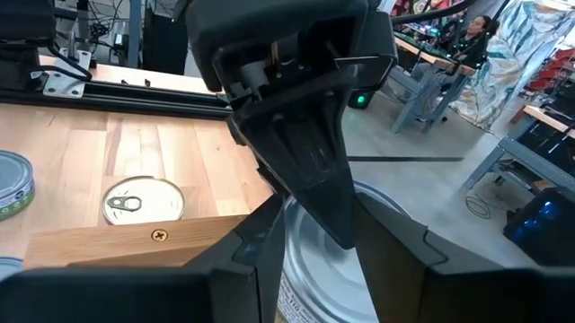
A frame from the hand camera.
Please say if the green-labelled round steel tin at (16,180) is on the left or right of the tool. left
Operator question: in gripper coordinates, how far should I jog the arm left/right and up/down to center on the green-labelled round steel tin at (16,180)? left 0.305 m, down 0.076 m
